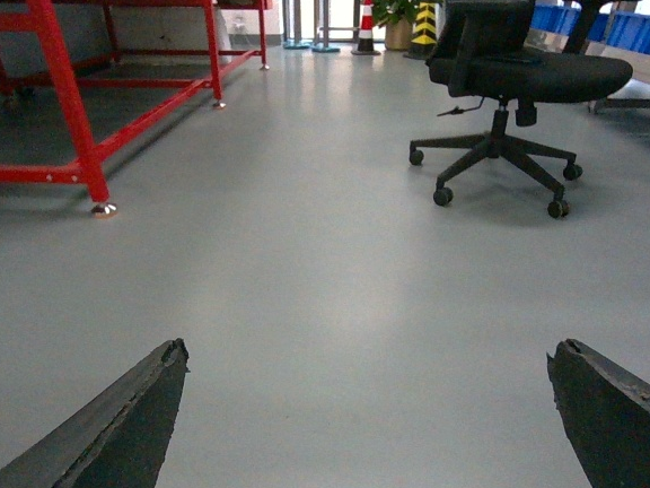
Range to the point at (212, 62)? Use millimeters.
roughly 2543 mm

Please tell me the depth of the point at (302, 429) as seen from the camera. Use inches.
roughly 29.9 in

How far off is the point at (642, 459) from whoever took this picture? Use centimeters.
roughly 7.3 cm

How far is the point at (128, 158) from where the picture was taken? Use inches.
roughly 74.7 in

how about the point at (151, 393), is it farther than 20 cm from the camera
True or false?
false

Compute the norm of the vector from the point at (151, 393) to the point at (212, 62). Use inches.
roughly 107.8 in

